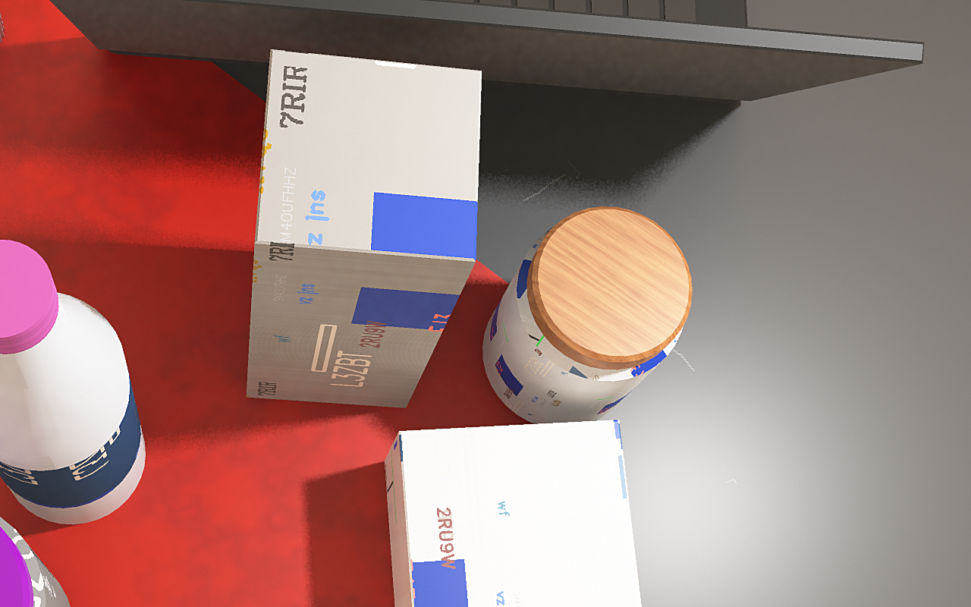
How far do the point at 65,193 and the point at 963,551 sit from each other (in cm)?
45.2

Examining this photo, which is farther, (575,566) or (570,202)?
(570,202)

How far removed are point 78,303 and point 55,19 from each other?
0.244 metres

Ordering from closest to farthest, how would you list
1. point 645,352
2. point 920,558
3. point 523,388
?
1. point 645,352
2. point 523,388
3. point 920,558

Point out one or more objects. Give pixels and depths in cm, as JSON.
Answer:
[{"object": "box", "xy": [360, 225], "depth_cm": 48.4}]

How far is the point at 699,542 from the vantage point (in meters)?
0.680

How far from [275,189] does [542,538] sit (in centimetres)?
20.3

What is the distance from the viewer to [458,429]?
614 millimetres

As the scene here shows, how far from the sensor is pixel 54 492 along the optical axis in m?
0.566

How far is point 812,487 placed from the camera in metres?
0.698

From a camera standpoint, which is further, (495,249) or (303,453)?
(495,249)

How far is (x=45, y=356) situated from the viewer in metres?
0.457

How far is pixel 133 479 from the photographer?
0.626 meters

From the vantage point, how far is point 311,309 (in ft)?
1.774

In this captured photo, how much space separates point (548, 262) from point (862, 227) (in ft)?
0.747

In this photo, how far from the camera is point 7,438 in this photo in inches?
19.58

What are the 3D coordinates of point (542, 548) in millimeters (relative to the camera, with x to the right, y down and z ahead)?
(23, 100, 605)

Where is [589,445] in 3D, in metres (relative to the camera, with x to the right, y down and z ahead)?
(0.043, 0.059, 0.622)
